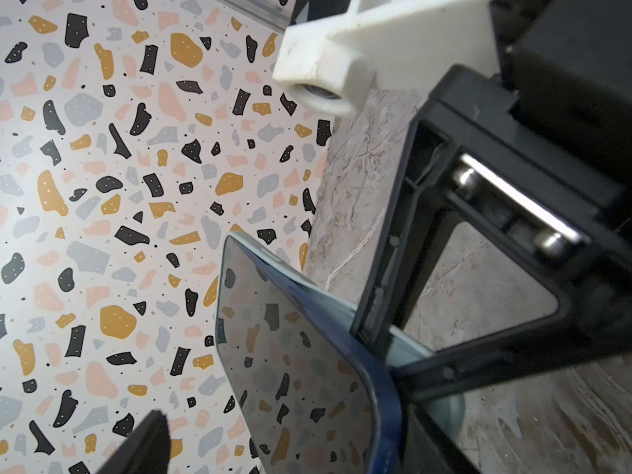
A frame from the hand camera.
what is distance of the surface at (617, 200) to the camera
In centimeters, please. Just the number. 6.8
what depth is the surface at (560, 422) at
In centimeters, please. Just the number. 28.2
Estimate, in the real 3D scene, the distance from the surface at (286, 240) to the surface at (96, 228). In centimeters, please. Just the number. 36.6
